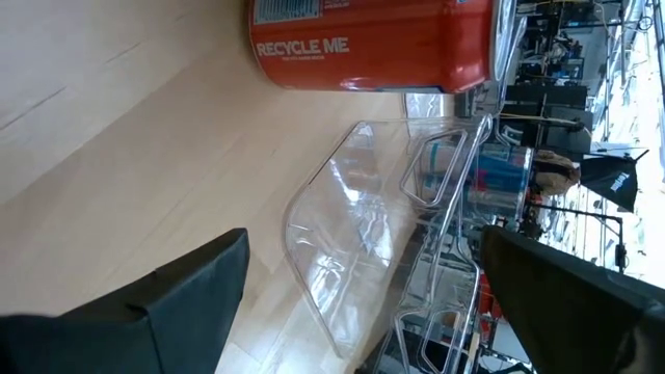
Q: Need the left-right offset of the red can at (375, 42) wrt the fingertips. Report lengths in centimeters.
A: 1.2 centimeters right
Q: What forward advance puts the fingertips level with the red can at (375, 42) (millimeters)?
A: approximately 73 millimeters
